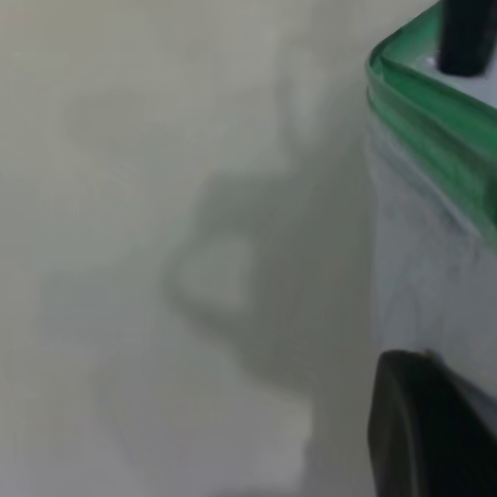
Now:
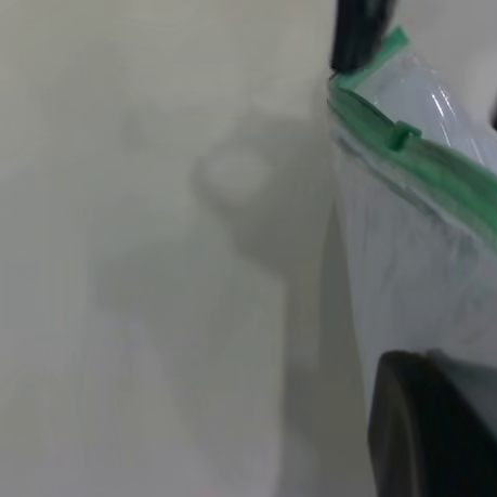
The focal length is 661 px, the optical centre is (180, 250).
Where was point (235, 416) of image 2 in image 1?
out of view
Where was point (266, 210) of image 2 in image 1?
[172, 237]
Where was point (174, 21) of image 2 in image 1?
[32, 25]
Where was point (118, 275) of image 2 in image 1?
[7, 349]
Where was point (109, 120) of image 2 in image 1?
out of view
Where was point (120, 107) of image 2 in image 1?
out of view
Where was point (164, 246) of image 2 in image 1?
[57, 303]
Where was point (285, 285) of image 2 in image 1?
[207, 326]
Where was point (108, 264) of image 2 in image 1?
out of view
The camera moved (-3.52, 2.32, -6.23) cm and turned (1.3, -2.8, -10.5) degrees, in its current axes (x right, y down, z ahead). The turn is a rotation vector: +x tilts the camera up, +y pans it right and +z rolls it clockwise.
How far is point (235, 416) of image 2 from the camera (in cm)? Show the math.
In image 1: out of view, so can't triangulate
Depth by eye ≈ 31.4 cm
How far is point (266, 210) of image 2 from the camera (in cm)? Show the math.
In image 1: (172, 237)
Lens distortion: small
Corrected for the turn = (172, 237) rotated by (-1.3, 2.8, 10.5) degrees = (205, 254)
Parallax in x = 205 - 266 = -61 px
Pixels from centre = 205 - 180 = 25 px
Depth = (focal length × move right - pixels from centre × move ahead) / parallax = (661 × (-3.52) - 25 × (-6.23)) / (-61) = (-2326.72 - (-155.75)) / (-61) = -2170.97 / (-61) = 35.6 cm
